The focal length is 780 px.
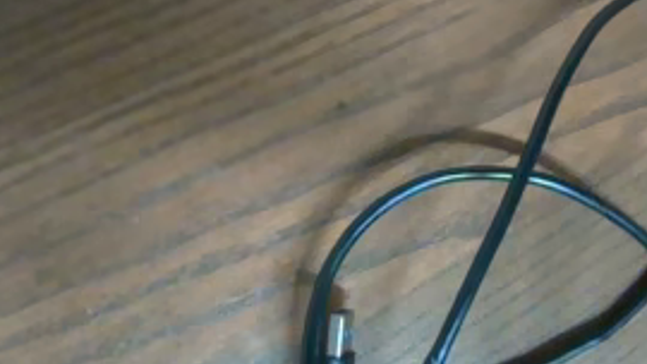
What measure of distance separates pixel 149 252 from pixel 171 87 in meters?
0.050

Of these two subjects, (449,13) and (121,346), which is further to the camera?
(449,13)

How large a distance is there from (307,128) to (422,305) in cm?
6.7

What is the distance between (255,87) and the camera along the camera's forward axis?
24.8 cm

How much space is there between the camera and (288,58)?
0.821ft

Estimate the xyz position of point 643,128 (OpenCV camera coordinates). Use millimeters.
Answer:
(112, -19, 260)

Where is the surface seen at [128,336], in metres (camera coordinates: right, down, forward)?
(-0.055, 0.045, 0.237)

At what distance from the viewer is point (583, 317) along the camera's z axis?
0.250 m

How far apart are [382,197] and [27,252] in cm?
10.2

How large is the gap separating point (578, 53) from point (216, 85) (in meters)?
0.113

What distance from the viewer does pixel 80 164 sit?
0.241 m

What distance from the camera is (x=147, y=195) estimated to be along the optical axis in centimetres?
24.2

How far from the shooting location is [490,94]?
0.839ft

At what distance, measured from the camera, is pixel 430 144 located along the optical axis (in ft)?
0.826

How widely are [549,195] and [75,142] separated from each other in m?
0.149

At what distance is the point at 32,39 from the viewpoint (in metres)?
0.244

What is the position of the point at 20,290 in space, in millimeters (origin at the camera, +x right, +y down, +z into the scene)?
(-84, 31, 235)

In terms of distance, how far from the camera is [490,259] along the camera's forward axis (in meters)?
0.246

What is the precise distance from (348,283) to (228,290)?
0.036 meters
